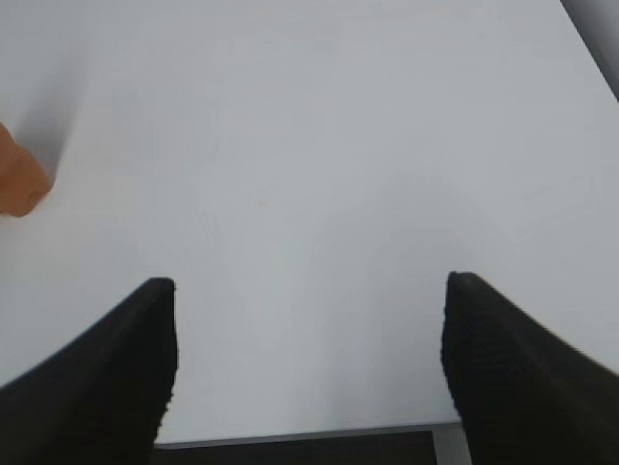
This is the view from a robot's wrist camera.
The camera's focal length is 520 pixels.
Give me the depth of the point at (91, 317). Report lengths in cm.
40 cm
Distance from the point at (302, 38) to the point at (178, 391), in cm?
39 cm
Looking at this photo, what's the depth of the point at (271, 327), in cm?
38 cm
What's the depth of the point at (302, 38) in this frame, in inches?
22 in
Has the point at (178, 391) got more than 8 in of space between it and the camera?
Yes
